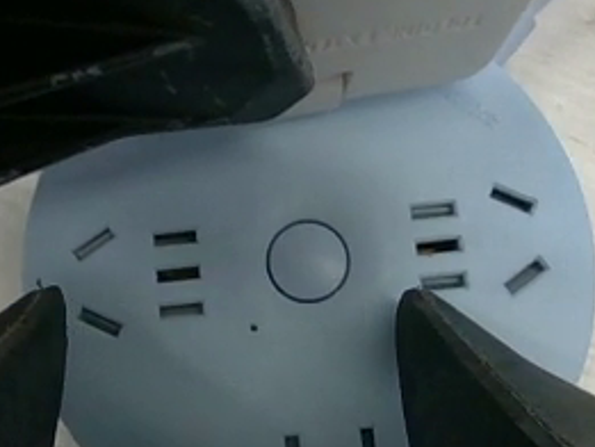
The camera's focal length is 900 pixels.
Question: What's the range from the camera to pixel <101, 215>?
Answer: Its depth is about 6 inches.

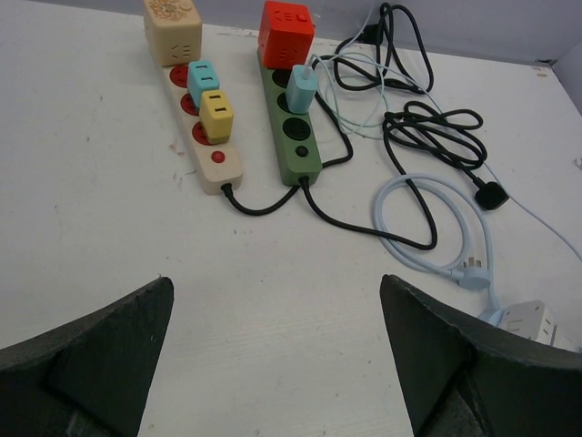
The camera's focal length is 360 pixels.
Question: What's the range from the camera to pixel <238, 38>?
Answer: Its depth is about 21 inches.

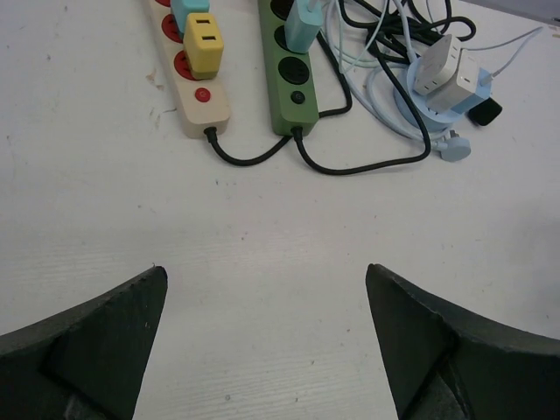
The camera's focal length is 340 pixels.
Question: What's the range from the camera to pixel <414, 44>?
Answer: Its depth is about 20 inches.

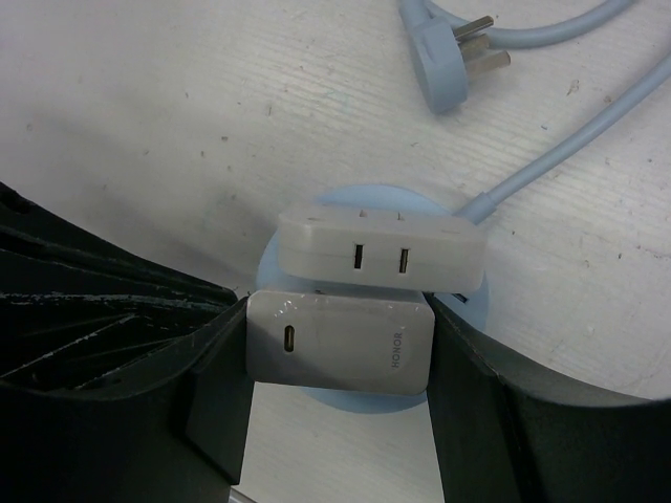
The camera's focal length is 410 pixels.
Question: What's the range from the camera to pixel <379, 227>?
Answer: Its depth is about 5 inches.

